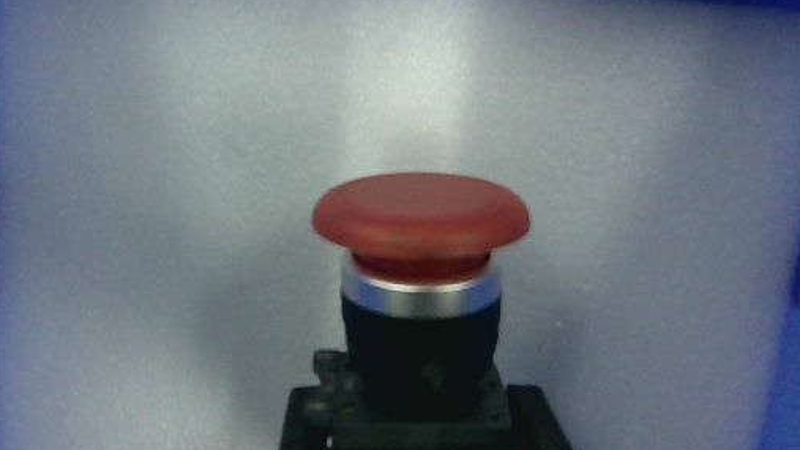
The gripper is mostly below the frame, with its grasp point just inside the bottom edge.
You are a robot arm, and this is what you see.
**Please give the horizontal and the vertical move that line up the jaws with the red-capped button. Use inches.**
left 0.1 inches, up 2.0 inches

